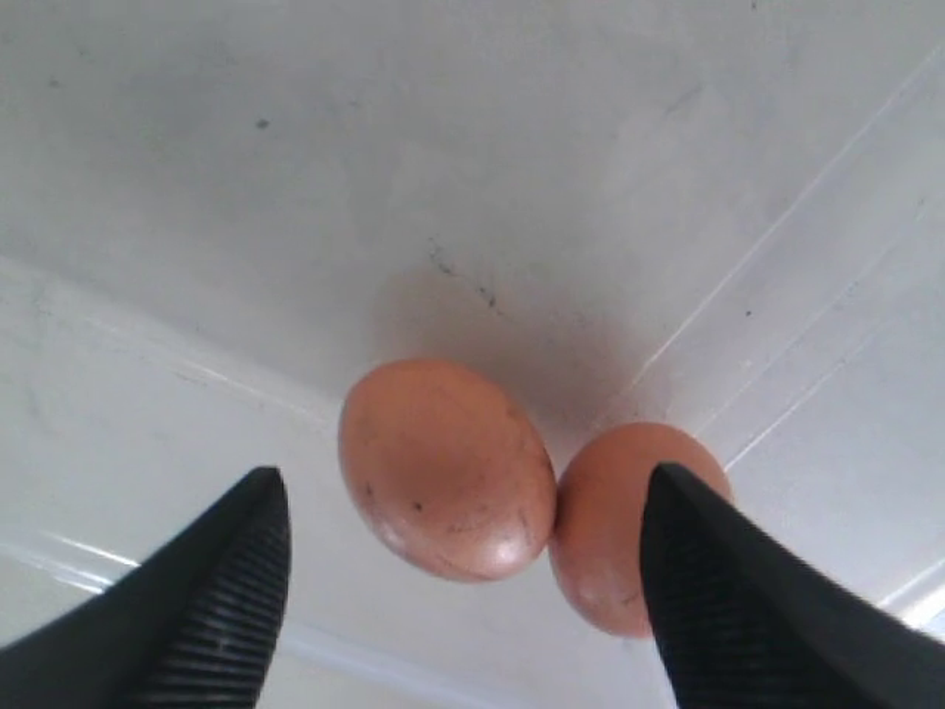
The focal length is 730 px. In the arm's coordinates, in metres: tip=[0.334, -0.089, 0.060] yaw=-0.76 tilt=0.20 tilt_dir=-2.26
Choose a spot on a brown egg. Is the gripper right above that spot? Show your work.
Brown egg: at (601, 491)
Where the gripper would land: (464, 414)
Error right in the picture ≈ 0.029 m
Error up in the picture ≈ -0.019 m
Picture right, in the arm's axes = (cos(yaw), sin(yaw)) = (cos(-0.76), sin(-0.76)) = (0.725, -0.689)
Picture up, in the arm's axes = (-sin(yaw), cos(yaw)) = (0.689, 0.725)
Move = error right × picture right + error up × picture up = 0.029 × (0.725, -0.689) + (-0.019) × (0.689, 0.725) = (0.008, -0.034) m
New position = tip + move = (0.334, -0.089) + (0.008, -0.034) = (0.342, -0.123) m
Length of the move = √(0.008² + (-0.034)²) = 0.035 m
Lined up (within 0.02 m)? 0.035 ≥ 0.02, so no
